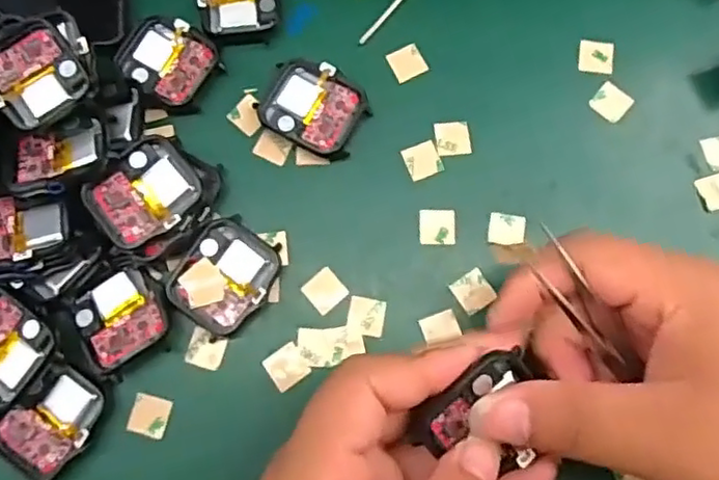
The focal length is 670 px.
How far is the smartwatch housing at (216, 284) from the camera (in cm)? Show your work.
Edge pixels: (257, 235), (193, 322)
Physical size ≈ 4.6 cm
Size in pixels = √((257 − 193)² + (322 − 235)²) = 108 px
Distance from the camera = focal length × physical size ÷ size in pixels = 670 × 4.6 ÷ 108 = 28.5 cm
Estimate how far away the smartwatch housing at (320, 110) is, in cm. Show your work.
Edge pixels: (278, 67), (365, 117)
Physical size ≈ 4.5 cm
Size in pixels = √((365 − 278)² + (117 − 67)²) = 100 px
Distance from the camera = focal length × physical size ÷ size in pixels = 670 × 4.5 ÷ 100 = 30.1 cm
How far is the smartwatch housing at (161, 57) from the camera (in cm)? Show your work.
Edge pixels: (134, 30), (202, 87)
Physical size ≈ 4.1 cm
Size in pixels = √((202 − 134)² + (87 − 30)²) = 89 px
Distance from the camera = focal length × physical size ÷ size in pixels = 670 × 4.1 ÷ 89 = 30.9 cm
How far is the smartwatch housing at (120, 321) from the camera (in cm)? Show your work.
Edge pixels: (80, 345), (159, 288)
Physical size ≈ 4.1 cm
Size in pixels = √((159 − 80)² + (345 − 288)²) = 97 px
Distance from the camera = focal length × physical size ÷ size in pixels = 670 × 4.1 ÷ 97 = 28.3 cm
